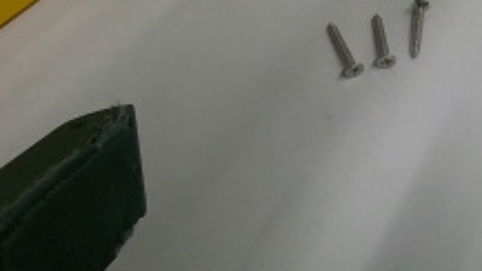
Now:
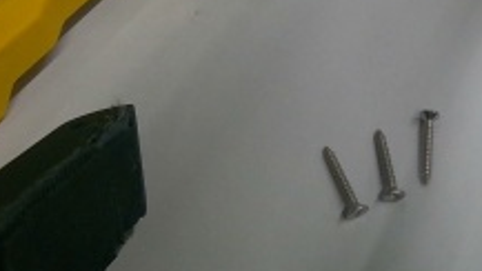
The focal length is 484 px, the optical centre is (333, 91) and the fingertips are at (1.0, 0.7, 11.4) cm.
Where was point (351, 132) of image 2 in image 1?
[352, 14]
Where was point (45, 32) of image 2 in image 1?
out of view
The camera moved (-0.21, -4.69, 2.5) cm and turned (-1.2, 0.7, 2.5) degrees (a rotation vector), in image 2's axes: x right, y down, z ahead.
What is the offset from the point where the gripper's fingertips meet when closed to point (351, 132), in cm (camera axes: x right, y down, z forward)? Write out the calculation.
Same point in image 1: (352, 14)
Lens distortion: small
Without the rotation = (352, 14) rotated by (1.2, -0.7, -2.5) degrees = (343, 3)
Disparity in y = 3 − 132 = -129 px
Pixels from centre = 3 − 91 = -88 px
Depth = (focal length × move down − pixels from centre × move ahead) / disparity = (484 × (-4.69) − (-88) × 2.5) / (-129) = (-2269.96 − (-220)) / (-129) = -2049.96 / (-129) = 15.9 cm
Right of the camera = (x − centre x) × depth / focal length = (351 − 333) × 15.9 / 484 = 0.6 cm
Down from the camera = (y − centre y) × depth / focal length = (132 − 91) × 15.9 / 484 = 1.3 cm
Offset = (right, down, depth) − fingertips = (0.6, 1.3, 15.9) − (1.0, 0.7, 11.4) = (-0.4, 0.6, 4.5) cm
Between the fingers? no
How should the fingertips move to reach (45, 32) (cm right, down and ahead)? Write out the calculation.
Same point in image 1: out of view, so can't triangulate
Depth ≈ 14.9 cm
Right of the camera = (x − centre x) × depth / focal length = (45 − 333) × 14.9 / 484 = -8.9 cm
Down from the camera = (y − centre y) × depth / focal length = (32 − 91) × 14.9 / 484 = -1.8 cm
Offset = (right, down, depth) − fingertips = (-8.9, -1.8, 14.9) − (1.0, 0.7, 11.4) = (-9.9, -2.5, 3.5) cm
Between the fingers? no
